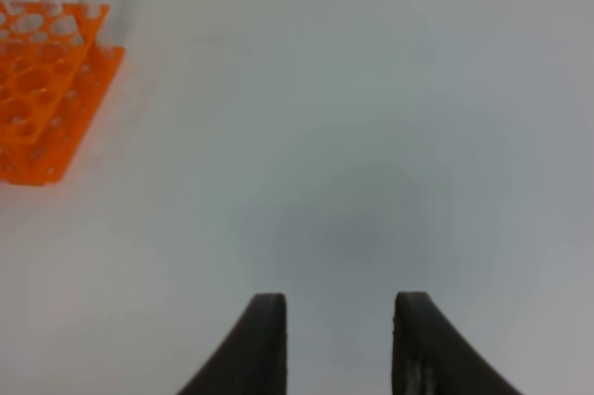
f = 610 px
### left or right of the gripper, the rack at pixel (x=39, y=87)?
left

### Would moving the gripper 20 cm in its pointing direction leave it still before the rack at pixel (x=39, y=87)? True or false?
True.

